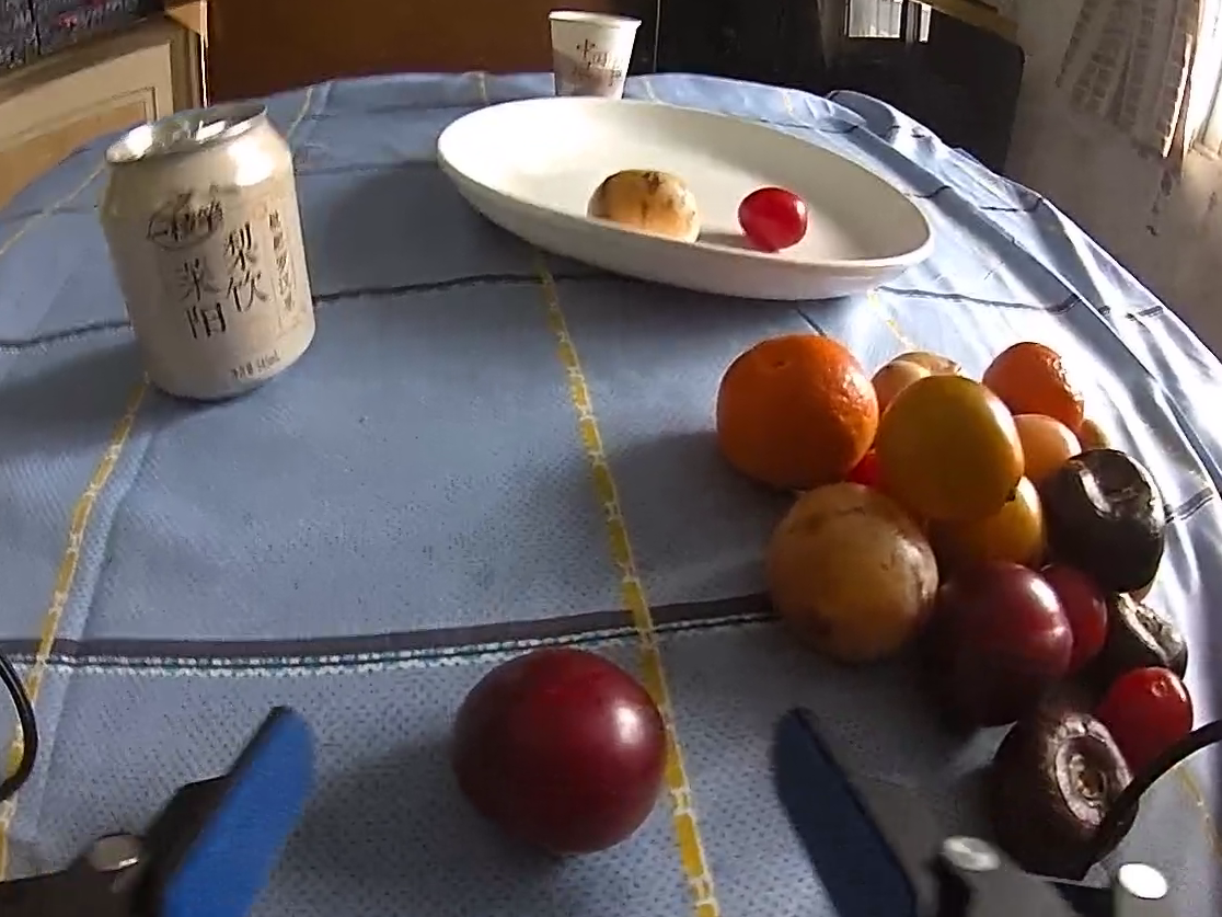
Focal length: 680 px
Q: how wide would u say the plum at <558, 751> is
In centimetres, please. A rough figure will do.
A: approx. 4 cm
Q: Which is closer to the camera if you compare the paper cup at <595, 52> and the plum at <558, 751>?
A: the plum
